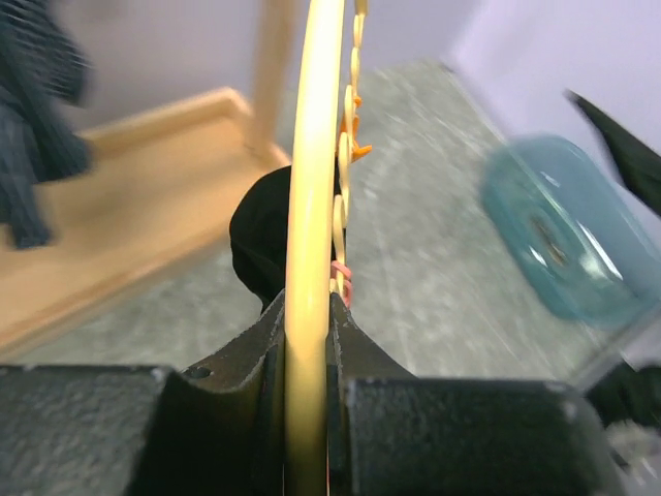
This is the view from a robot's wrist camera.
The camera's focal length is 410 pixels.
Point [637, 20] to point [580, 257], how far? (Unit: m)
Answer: approx. 0.408 meters
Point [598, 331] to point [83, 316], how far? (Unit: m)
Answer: approx. 0.818 meters
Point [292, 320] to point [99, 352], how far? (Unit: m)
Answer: approx. 0.495 meters
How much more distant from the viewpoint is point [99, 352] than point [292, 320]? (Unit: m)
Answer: approx. 0.396 meters
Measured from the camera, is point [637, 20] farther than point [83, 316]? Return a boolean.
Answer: true
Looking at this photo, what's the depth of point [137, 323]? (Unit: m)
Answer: approx. 0.524 meters
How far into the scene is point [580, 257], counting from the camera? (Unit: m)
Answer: approx. 0.766 meters
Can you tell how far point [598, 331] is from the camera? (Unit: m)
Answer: approx. 0.716 meters
